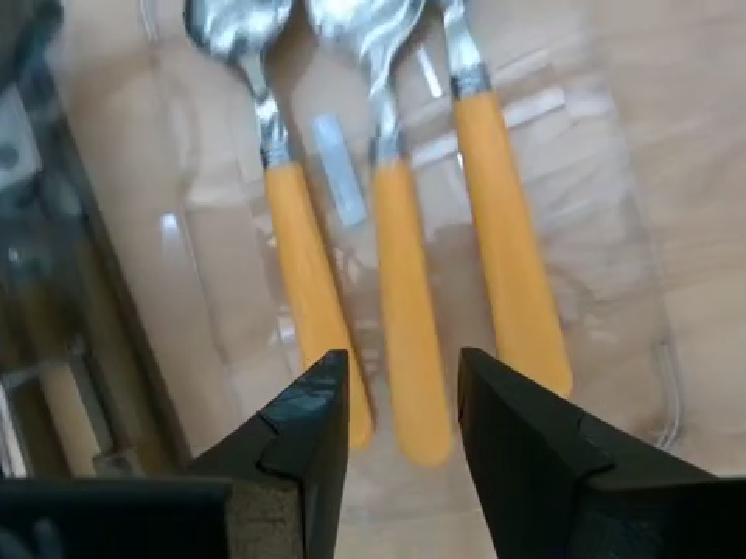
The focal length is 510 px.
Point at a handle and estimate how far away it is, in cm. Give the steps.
Pixel: (521, 297)
Edge pixels: (482, 254), (537, 241)
Size in the image = sqrt((537 - 482)^2 + (254 - 241)^2) = 57 px
Real size: about 1.7 cm
Depth = focal length * real size / size in the image = 510 * 1.7 / 57 = 15.2 cm
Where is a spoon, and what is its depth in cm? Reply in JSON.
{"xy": [233, 28], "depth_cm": 17.8}
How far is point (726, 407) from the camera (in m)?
0.15
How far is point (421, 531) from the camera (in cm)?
18.0
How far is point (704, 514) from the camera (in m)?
0.04
